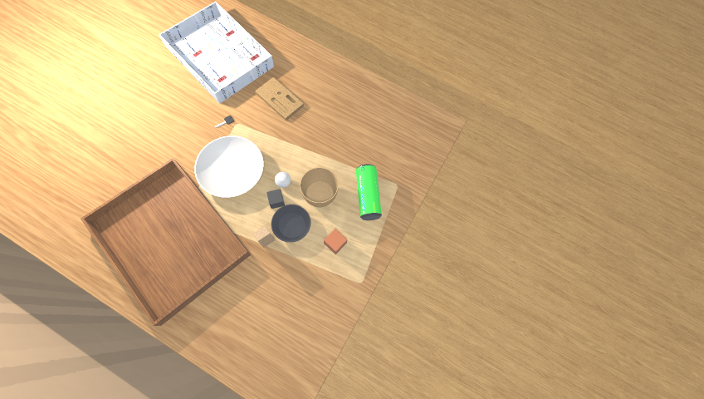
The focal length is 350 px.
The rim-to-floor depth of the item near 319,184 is 2.4 in.
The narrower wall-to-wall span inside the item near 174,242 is 9.0 in.
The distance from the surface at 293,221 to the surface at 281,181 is 4.0 in.
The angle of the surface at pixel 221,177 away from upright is 90 degrees.
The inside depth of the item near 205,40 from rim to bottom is 1.6 in.
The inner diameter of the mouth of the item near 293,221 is 3.6 in.
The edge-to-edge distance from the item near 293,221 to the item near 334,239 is 1.7 in.
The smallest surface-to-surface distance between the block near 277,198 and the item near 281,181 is 0.4 in.
